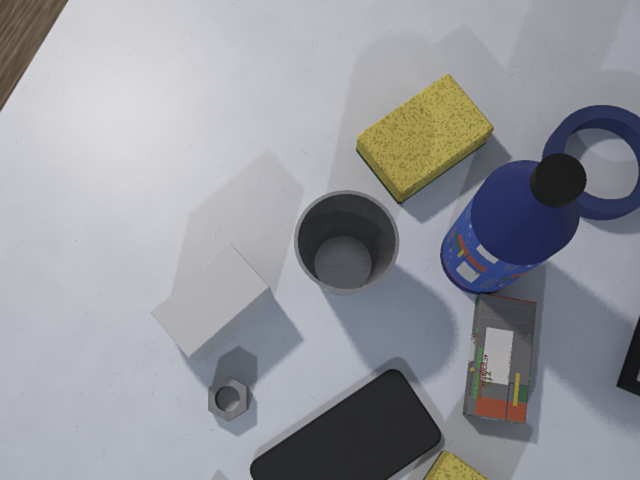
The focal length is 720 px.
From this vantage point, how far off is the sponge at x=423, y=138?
It's about 624 mm away.

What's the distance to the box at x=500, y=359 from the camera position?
Around 593 mm.

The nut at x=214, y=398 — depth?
591 mm from the camera.

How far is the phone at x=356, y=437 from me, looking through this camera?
The camera is 592 mm from the phone at x=356, y=437.

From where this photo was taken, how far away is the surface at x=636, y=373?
598 mm.

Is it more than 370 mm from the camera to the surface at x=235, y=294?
Yes

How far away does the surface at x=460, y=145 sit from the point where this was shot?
Approximately 622 mm.

